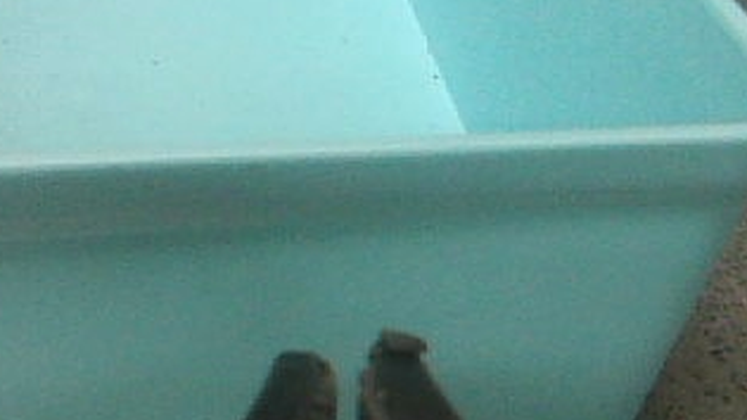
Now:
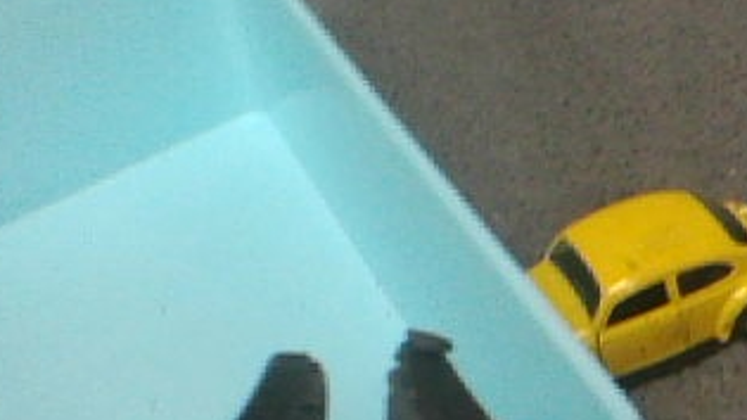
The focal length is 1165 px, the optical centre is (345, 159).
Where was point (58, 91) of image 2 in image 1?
out of view
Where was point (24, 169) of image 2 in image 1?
out of view
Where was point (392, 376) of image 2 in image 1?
on the gripper
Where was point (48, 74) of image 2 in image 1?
out of view
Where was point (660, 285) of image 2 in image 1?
out of view
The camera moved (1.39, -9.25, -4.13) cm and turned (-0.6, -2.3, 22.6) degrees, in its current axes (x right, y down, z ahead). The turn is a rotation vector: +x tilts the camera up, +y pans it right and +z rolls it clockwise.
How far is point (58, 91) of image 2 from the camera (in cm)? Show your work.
Match in image 1: out of view, so can't triangulate
Depth by eye: about 46.9 cm
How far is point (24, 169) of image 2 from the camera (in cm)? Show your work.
Match in image 1: out of view, so can't triangulate
Depth by eye: about 48.2 cm
